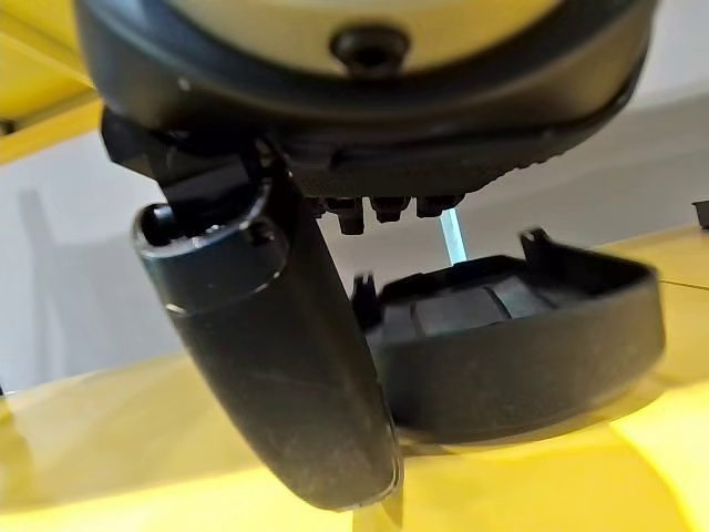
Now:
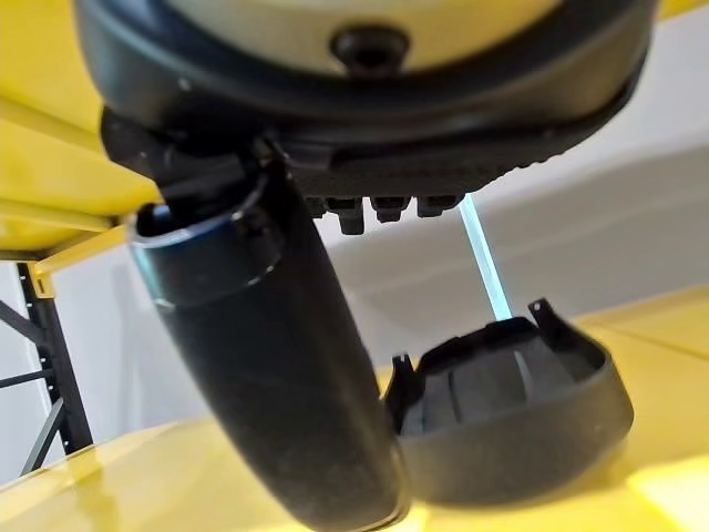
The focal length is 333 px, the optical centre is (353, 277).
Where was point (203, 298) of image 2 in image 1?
on the gripper
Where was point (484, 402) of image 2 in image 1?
[448, 328]
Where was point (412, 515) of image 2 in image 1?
hidden
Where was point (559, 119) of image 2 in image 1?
on the gripper
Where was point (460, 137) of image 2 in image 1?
on the gripper
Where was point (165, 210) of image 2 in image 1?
on the gripper
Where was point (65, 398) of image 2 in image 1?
out of view
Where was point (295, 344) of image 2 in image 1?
on the gripper
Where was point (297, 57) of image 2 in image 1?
on the gripper
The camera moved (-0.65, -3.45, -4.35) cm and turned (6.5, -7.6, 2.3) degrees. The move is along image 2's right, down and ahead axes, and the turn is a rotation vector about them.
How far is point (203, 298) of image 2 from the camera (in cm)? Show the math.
Match in image 1: it moves with the camera, so can't triangulate
Depth by eye ≈ 5.5 cm
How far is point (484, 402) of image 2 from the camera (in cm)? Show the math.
Match in image 1: (448, 328)
Lens distortion: small
Without the rotation = (448, 328) rotated by (-6.5, 7.6, -2.3) degrees = (504, 366)
Shift in y = 366 − 402 = -36 px
Pixels from centre = 366 − 277 = 89 px
Depth = (focal length × move down − pixels from centre × move ahead) / shift = (333 × (-3.45) − 89 × (-4.35)) / (-36) = (-1148.85 − (-387.15)) / (-36) = -761.7 / (-36) = 21.2 cm
